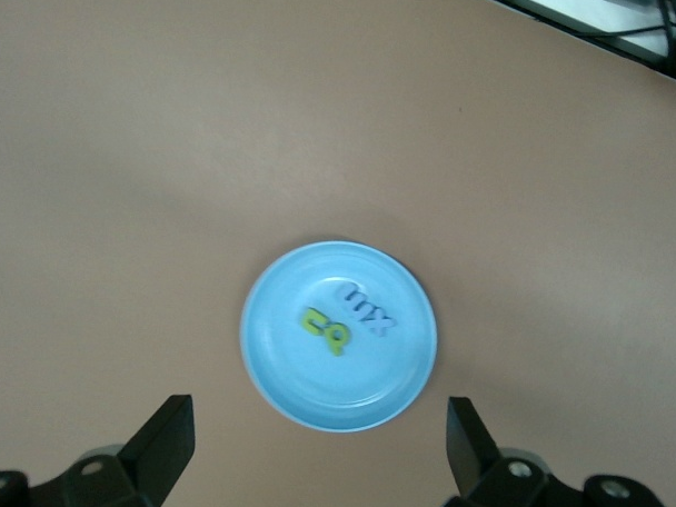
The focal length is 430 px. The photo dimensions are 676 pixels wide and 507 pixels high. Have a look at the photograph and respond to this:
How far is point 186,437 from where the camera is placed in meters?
0.145

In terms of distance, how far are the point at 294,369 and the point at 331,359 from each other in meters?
0.043

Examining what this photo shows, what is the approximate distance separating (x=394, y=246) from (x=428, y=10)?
0.787ft

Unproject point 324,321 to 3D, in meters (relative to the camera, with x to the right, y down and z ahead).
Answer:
(-0.015, 0.072, 0.456)

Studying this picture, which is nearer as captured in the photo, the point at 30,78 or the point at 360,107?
the point at 360,107

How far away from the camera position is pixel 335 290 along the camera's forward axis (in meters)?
0.457

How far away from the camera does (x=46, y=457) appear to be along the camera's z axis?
0.513 meters

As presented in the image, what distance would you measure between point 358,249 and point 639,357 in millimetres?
311

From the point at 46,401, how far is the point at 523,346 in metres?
0.546

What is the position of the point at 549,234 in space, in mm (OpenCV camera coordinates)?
(217, -20, 434)

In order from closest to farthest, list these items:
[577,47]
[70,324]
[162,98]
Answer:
[577,47] → [162,98] → [70,324]

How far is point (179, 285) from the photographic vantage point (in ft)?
1.576

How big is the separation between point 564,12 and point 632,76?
0.091 meters

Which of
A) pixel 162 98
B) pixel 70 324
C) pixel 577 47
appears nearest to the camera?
pixel 577 47

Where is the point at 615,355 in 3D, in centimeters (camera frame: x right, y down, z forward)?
(28.7, 10.5, 43.5)

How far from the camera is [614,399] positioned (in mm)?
438

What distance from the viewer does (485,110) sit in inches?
17.03

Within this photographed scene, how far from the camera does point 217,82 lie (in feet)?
1.507

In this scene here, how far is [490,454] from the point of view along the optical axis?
0.113m

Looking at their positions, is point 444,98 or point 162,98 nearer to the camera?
point 444,98

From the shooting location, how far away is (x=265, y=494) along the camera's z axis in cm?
48.6

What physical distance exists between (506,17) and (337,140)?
0.206m
